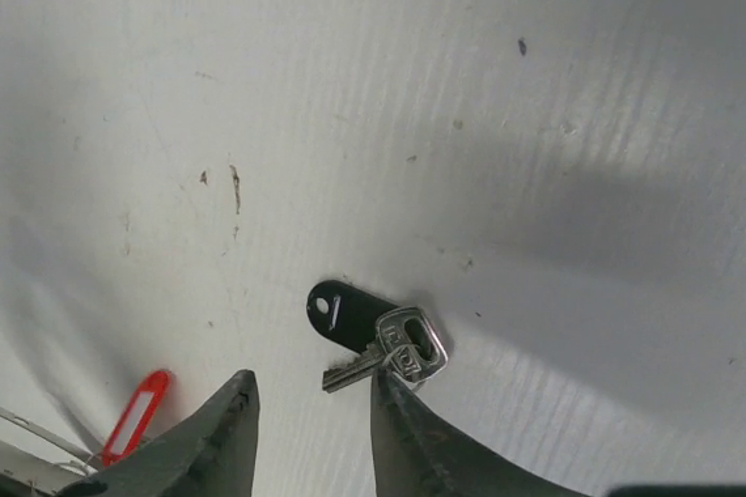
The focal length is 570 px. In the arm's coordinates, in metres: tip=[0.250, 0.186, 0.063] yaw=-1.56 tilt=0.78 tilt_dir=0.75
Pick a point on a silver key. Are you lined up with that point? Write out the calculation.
Silver key: at (408, 348)
Where the gripper would land if lowered vertically: (394, 329)
Gap right in the picture ≈ 0.006 m
Gap up in the picture ≈ -0.005 m
Picture right, in the arm's axes = (cos(yaw), sin(yaw)) = (cos(-1.56), sin(-1.56)) = (0.011, -1.000)
Picture up, in the arm's axes = (-sin(yaw), cos(yaw)) = (1.000, 0.011)
Move = gap right × picture right + gap up × picture up = 0.006 × (0.011, -1.000) + (-0.005) × (1.000, 0.011) = (-0.005, -0.006) m
Target = tip + move = (0.250, 0.186) + (-0.005, -0.006) = (0.245, 0.180) m
Length of the move = √((-0.005)² + (-0.006)²) = 0.008 m
Lined up (within 0.02 m)? 0.008 < 0.02, so yes
